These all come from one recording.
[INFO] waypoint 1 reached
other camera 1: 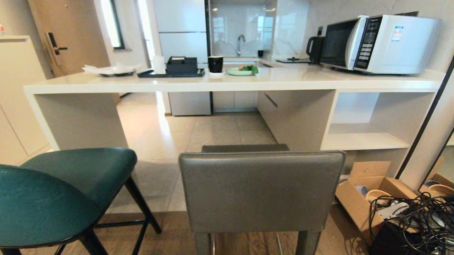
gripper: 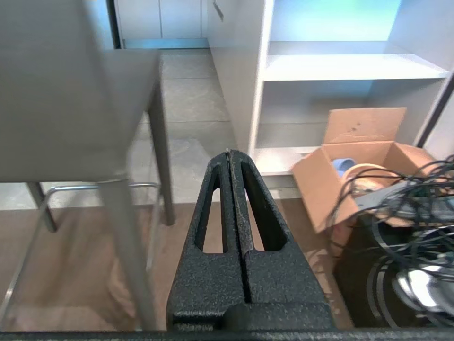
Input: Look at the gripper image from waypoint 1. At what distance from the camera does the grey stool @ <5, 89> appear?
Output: The depth is 0.284 m.
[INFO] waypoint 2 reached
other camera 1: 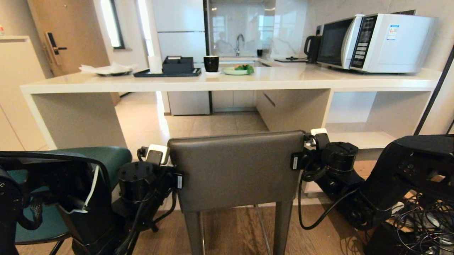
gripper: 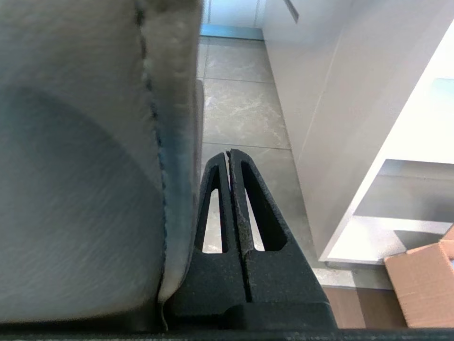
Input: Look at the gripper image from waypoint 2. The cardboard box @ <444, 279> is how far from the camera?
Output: It's 0.712 m away.
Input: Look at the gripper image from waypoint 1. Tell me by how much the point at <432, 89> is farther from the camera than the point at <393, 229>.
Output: The point at <432, 89> is farther by 0.310 m.
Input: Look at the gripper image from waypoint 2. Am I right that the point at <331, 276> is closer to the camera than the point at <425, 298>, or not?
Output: nope
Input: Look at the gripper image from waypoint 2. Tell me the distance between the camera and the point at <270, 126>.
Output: About 1.401 m.
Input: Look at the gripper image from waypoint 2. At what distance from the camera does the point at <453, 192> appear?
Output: Close to 0.993 m.
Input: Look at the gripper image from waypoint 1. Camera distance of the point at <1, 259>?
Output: I'd estimate 0.872 m.
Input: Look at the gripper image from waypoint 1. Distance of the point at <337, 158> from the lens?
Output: Depth: 1.066 m.
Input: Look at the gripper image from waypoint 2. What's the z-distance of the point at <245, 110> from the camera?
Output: About 1.475 m from the camera.
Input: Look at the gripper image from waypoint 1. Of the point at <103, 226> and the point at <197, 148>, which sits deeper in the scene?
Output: The point at <197, 148> sits farther back.
